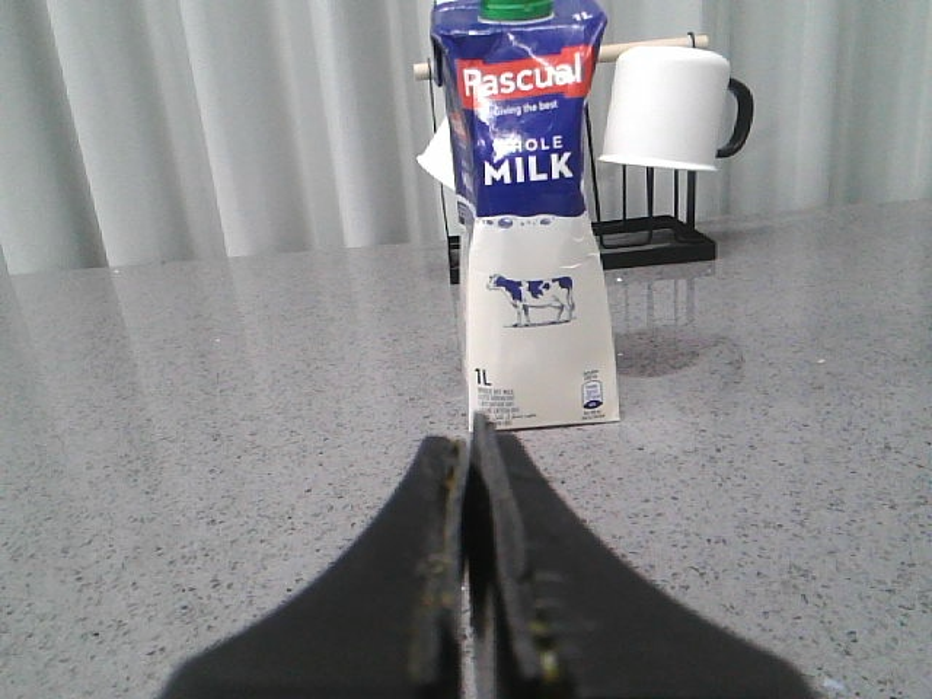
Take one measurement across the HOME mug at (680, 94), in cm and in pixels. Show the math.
Physical span ≈ 8.5 cm
Edge pixels: (673, 167), (686, 49)
Apparent span = √((686 - 673)² + (167 - 49)²) = 119 px
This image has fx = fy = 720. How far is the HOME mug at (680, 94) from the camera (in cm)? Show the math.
Distance from the camera = focal length × physical span / apparent span = 720 × 8.5 / 119 = 51.4 cm
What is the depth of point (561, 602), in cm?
6.6
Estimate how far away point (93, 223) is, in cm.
79.2
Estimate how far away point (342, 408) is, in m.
0.400
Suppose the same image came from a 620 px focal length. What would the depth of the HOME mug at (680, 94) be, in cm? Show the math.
Distance from the camera = focal length × physical span / apparent span = 620 × 8.5 / 119 = 44.3 cm
